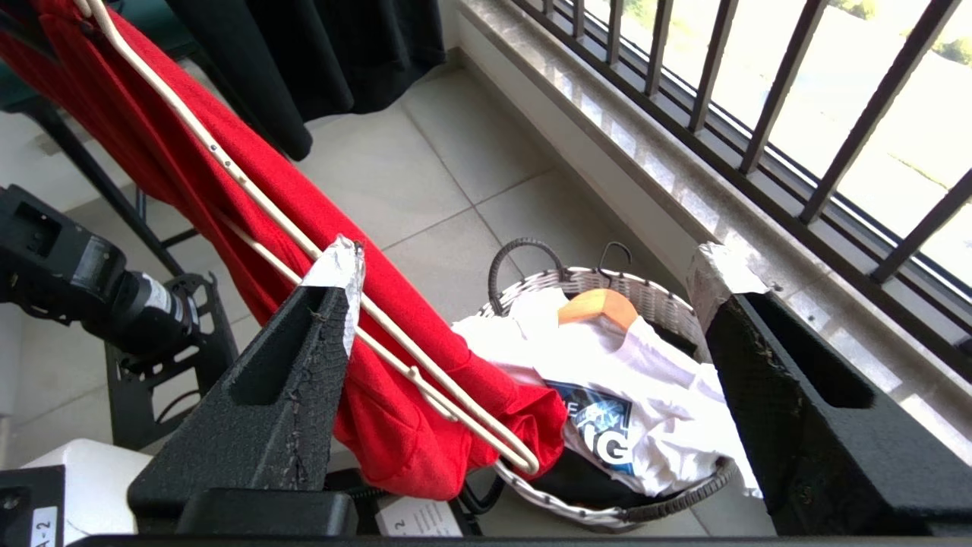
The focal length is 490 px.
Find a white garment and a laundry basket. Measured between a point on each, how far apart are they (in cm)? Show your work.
White garment: pixel (649, 426), depth ≈ 62.8 cm
Laundry basket: pixel (663, 308), depth ≈ 74.7 cm
Gap in the image plane ≈ 15.5 cm
Depth gap = 74.7 − 62.8 = 11.9 cm
Straight-line distance = √(gap in the image plane² + depth gap²) = √(15.5² + 11.9²) = 19.5 cm
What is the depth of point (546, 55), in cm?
119.2
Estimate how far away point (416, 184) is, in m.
1.427
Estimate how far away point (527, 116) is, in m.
1.381
